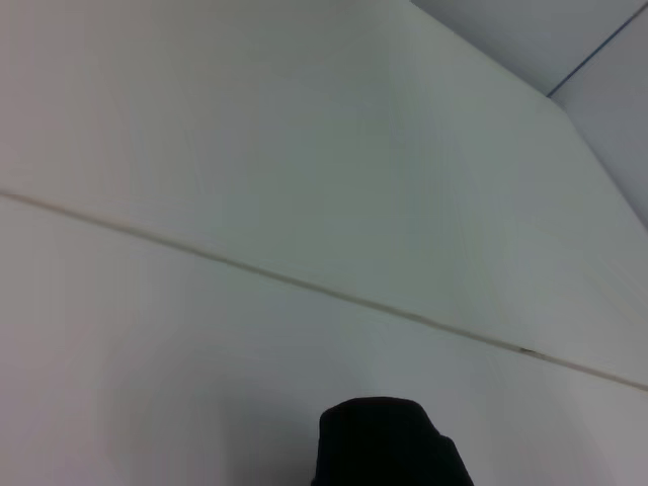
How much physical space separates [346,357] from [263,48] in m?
0.27

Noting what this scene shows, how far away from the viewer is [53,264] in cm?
23.8

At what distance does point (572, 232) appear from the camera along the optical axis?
66.1 cm

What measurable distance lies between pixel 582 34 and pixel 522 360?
2.378 ft

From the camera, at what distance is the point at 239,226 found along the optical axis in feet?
1.06

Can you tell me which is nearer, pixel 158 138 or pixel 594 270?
pixel 158 138

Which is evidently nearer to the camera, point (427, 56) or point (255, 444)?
point (255, 444)

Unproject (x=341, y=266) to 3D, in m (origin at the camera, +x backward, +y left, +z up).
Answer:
(-0.356, -0.014, -0.012)

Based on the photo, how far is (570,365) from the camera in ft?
1.52

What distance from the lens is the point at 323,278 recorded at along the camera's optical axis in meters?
0.34

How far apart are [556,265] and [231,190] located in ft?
1.17

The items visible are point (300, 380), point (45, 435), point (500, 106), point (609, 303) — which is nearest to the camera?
point (45, 435)

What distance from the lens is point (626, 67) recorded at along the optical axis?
3.102ft

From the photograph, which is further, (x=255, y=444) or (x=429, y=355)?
(x=429, y=355)

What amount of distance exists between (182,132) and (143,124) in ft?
0.08

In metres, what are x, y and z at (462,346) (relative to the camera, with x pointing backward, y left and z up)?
(-0.383, -0.090, -0.063)

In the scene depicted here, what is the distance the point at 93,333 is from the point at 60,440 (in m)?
0.04

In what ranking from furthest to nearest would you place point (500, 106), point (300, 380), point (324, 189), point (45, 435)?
point (500, 106), point (324, 189), point (300, 380), point (45, 435)

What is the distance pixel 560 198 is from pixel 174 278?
55.5cm

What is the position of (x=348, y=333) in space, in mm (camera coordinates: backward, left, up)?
(-323, -17, -46)

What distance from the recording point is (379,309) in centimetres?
35.3

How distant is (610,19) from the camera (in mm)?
941

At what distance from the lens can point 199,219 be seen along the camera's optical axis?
0.31 metres
